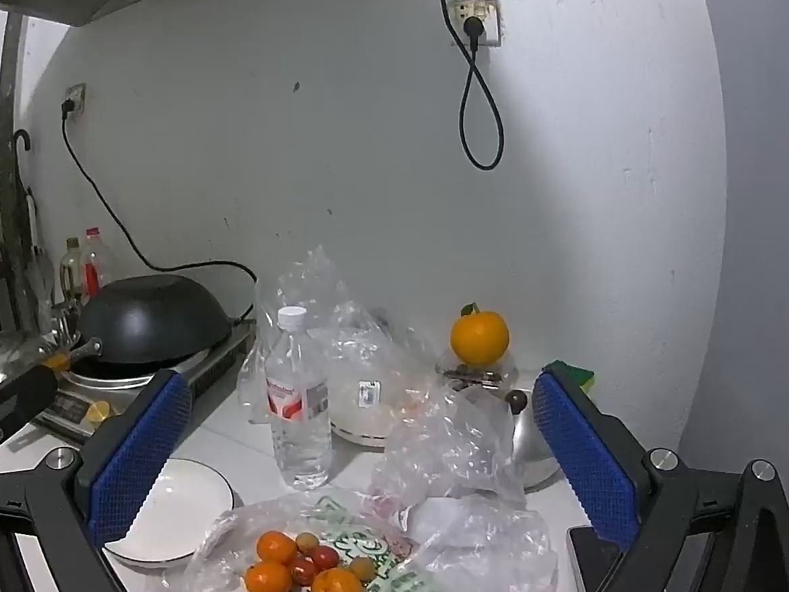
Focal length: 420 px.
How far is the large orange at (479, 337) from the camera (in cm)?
65.5
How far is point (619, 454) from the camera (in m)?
0.067
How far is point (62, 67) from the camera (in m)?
0.877
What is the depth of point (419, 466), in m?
0.366
